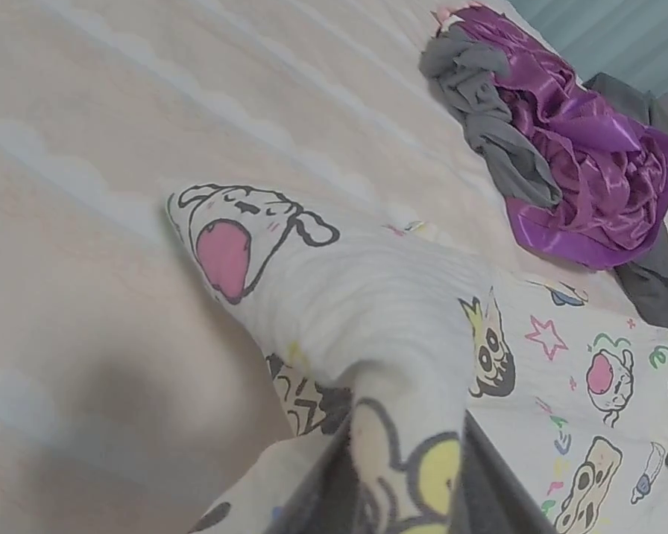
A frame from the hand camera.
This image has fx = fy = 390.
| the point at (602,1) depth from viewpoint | 105.5 cm |
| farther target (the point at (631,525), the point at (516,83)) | The point at (516,83) |
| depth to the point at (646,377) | 15.3 cm |
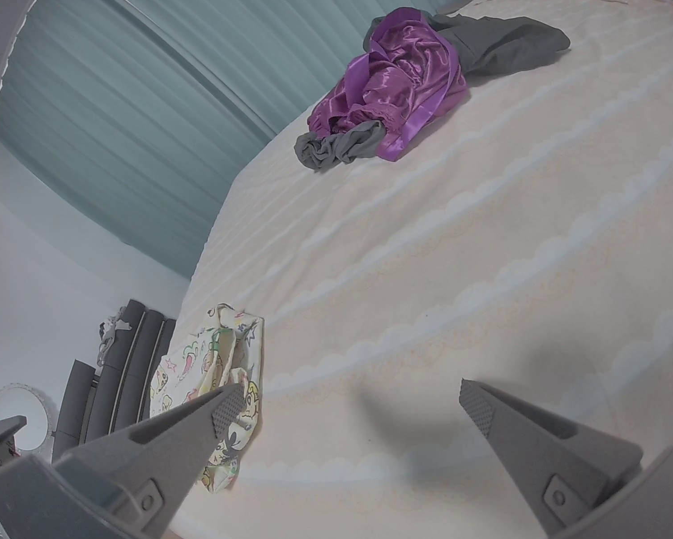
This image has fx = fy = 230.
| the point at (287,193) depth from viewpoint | 44.4 cm |
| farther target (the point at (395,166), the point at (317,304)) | The point at (395,166) |
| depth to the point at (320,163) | 36.8 cm |
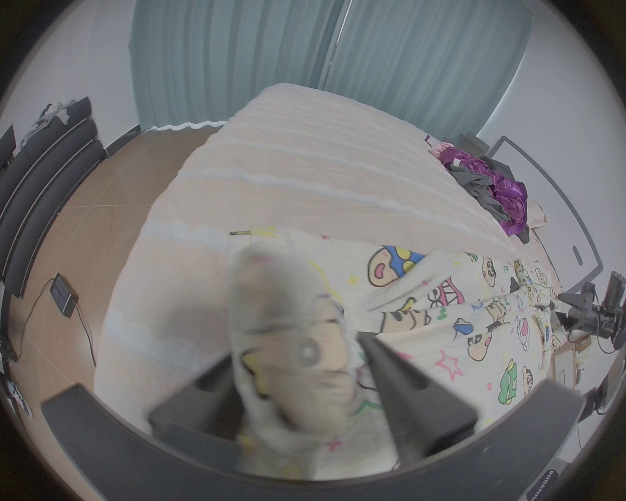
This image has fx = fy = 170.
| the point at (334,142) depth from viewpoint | 24.5 cm |
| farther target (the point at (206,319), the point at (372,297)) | The point at (372,297) |
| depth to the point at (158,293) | 7.6 cm |
